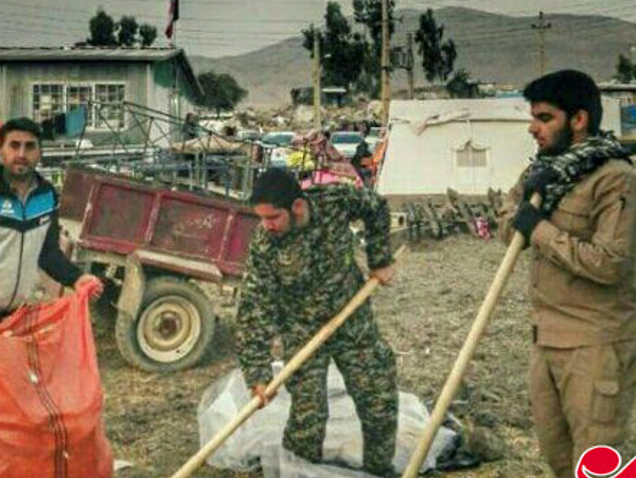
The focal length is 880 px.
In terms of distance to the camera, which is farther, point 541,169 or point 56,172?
point 56,172

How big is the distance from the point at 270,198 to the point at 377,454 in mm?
974

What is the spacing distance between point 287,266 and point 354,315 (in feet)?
0.96

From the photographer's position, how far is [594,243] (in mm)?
2290

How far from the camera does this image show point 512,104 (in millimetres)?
7094

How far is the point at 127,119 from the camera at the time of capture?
13.5 feet

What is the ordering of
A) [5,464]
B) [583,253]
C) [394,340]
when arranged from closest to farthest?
[583,253] → [5,464] → [394,340]

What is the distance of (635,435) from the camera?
11.4 ft

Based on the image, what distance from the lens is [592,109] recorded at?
2.42 metres

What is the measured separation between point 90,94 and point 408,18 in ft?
5.00

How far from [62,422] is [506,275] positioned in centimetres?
142

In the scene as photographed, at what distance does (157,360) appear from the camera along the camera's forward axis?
4.17 meters

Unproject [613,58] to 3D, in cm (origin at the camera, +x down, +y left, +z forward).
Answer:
(-89, -146, 435)

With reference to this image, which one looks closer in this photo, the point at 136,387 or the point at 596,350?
the point at 596,350

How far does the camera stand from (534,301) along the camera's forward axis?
250cm

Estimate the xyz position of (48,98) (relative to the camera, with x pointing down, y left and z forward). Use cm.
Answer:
(-59, 114, 370)

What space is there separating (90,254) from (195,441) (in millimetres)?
1158

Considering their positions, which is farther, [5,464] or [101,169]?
[101,169]

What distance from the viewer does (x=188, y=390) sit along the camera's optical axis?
156 inches

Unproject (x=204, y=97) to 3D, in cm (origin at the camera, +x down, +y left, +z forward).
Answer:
(-135, 109, 839)

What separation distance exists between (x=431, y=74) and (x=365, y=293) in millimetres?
2275

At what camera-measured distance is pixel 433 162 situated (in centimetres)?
874

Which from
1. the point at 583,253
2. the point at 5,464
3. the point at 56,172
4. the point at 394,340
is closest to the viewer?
the point at 583,253
